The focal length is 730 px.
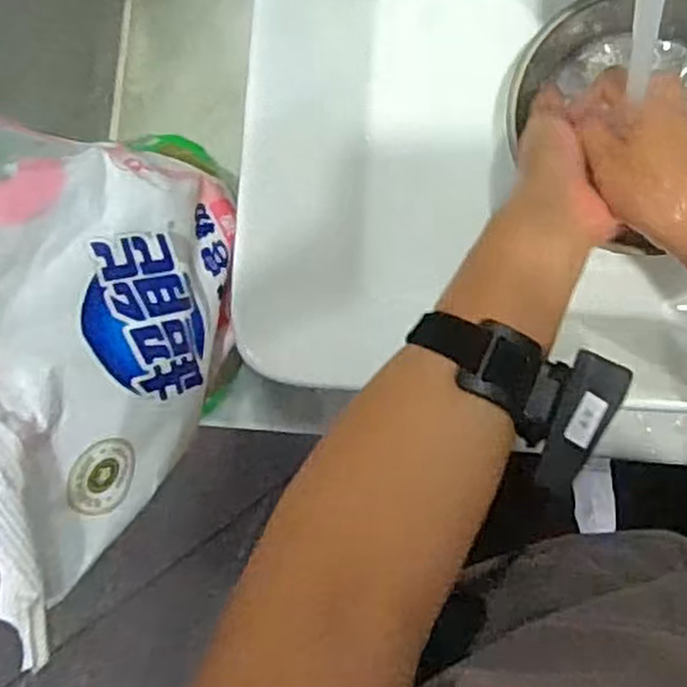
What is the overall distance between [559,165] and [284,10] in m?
0.22

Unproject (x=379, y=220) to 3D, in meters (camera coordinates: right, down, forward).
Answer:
(0.031, -0.100, 0.574)

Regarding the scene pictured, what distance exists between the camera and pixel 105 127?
24.88 inches

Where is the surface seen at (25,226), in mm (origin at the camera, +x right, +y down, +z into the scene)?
(-144, -61, 381)

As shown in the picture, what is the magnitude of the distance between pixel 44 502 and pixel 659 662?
0.930ft

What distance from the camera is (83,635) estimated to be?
0.71 metres

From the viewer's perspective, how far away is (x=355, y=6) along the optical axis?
0.51 metres

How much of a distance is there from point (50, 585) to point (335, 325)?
0.22 m

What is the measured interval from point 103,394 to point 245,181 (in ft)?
0.49

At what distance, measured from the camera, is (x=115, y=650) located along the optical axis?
736 millimetres

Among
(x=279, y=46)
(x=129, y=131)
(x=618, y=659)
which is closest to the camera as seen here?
(x=618, y=659)

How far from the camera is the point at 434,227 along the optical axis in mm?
599

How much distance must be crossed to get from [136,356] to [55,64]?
0.907 feet

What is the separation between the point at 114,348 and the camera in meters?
0.42

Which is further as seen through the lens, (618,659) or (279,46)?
(279,46)

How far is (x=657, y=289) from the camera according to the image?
19.46 inches

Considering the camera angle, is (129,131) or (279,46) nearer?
(279,46)

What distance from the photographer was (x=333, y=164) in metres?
0.52

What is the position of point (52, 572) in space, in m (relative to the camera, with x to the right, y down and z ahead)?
(-0.126, 0.097, 0.403)

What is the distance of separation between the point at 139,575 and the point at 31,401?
0.40 metres

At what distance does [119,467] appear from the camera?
43.0cm

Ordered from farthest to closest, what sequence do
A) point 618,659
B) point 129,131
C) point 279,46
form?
point 129,131 > point 279,46 > point 618,659
